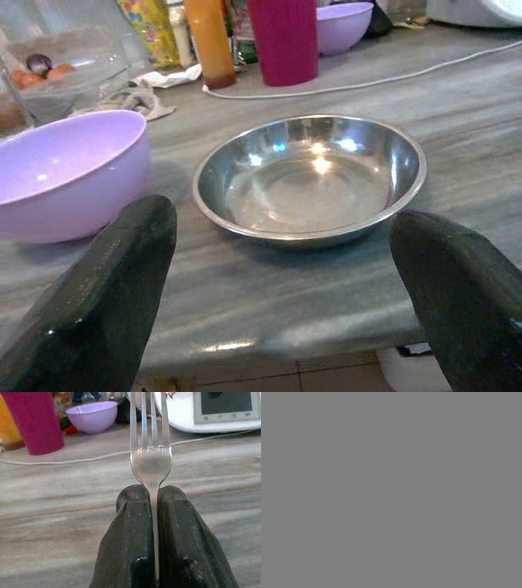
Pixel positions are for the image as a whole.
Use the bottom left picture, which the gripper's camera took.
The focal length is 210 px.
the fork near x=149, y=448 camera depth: 119 millimetres
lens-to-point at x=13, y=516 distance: 263 millimetres
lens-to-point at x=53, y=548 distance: 203 millimetres
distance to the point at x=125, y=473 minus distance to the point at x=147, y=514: 245 millimetres
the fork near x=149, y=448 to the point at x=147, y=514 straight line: 57 millimetres
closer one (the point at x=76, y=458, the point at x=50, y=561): The point at x=50, y=561
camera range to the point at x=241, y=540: 175 millimetres
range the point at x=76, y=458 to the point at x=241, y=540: 325 millimetres
